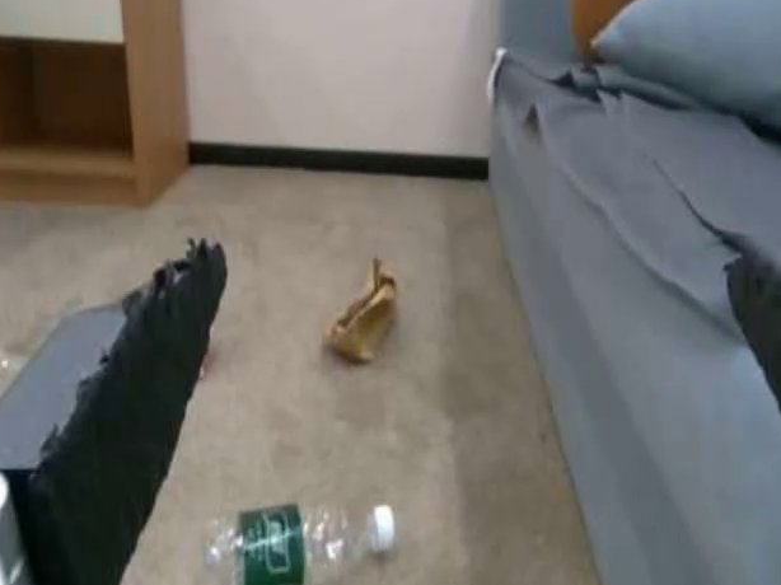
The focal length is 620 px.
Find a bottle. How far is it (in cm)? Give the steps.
Position in the image: (272, 552)
Opposite edges: (208, 567), (394, 530)
Size in the image = sqrt((394 - 208)**2 + (567 - 530)**2) = 190 px
True size ~ 18.9 cm
Distance from the camera = focal length * true size / size in the image = 620 * 18.9 / 190 = 61.7 cm
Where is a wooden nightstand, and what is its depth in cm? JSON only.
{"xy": [56, 22], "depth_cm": 128.5}
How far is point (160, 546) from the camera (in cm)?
63.5
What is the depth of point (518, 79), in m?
1.077
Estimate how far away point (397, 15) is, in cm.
164.3
